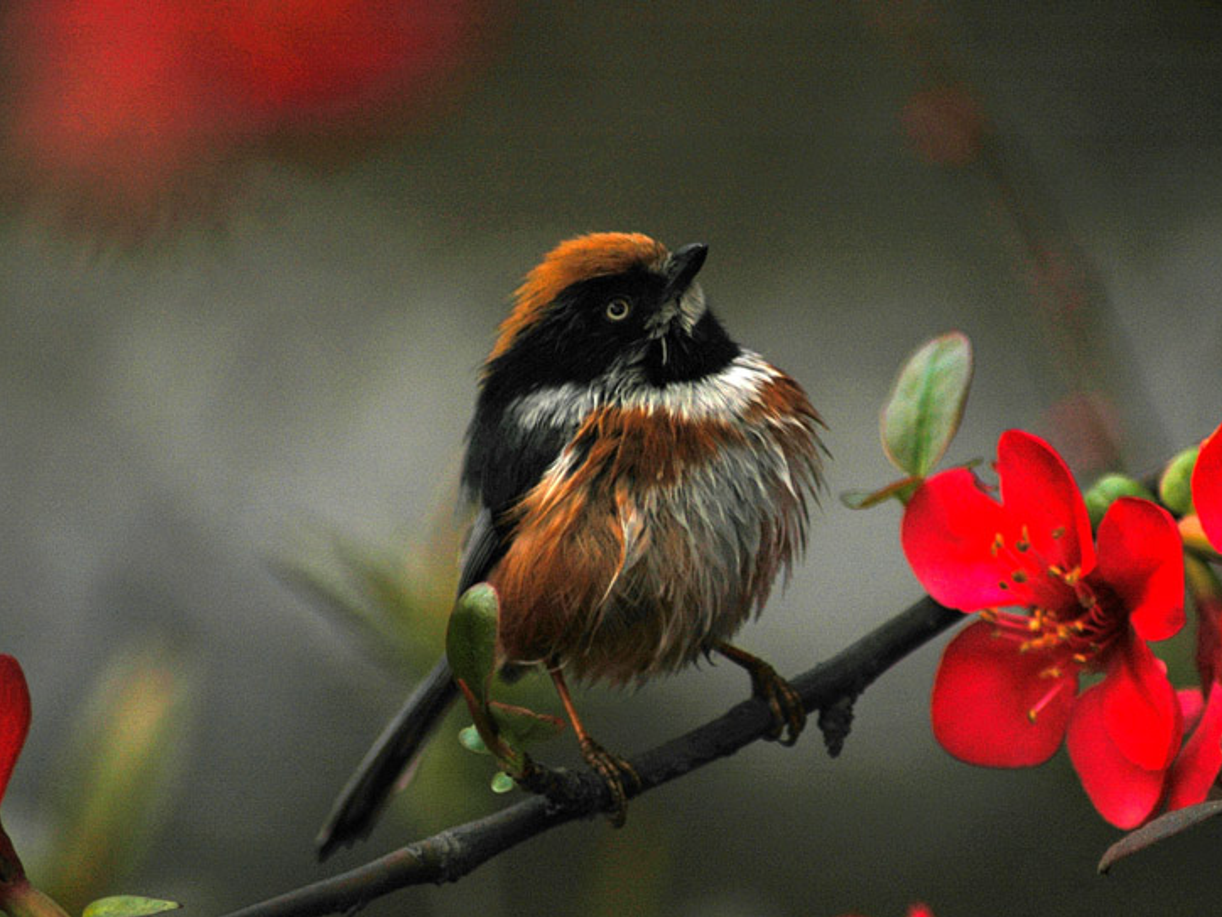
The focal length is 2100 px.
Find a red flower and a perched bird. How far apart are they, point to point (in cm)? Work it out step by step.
Red flower: pixel (1054, 623), depth ≈ 24.9 cm
Perched bird: pixel (616, 492), depth ≈ 28.7 cm
Offset in the image plane ≈ 5.6 cm
Depth offset = 28.7 − 24.9 = 3.8 cm
Straight-line distance = √(offset in the image plane² + depth offset²) = √(5.6² + 3.8²) = 6.8 cm
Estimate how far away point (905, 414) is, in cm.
25.9
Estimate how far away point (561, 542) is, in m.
0.287
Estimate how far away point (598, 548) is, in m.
0.287
